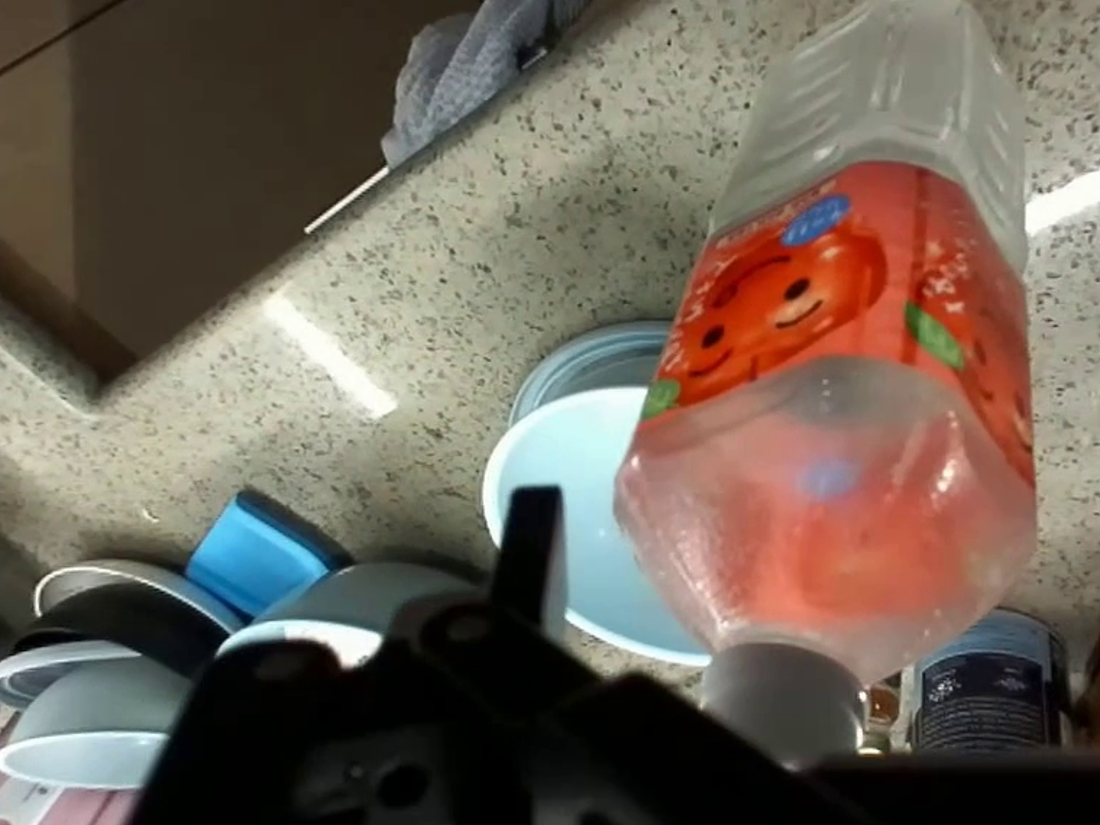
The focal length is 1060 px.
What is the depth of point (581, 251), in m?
0.500
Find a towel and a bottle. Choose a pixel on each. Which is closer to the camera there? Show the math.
Towel: pixel (471, 49), depth ≈ 54.5 cm
Bottle: pixel (824, 479), depth ≈ 21.3 cm
Depths: 21.3 < 54.5
Closer: bottle
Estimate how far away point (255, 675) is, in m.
0.104
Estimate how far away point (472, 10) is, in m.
1.206
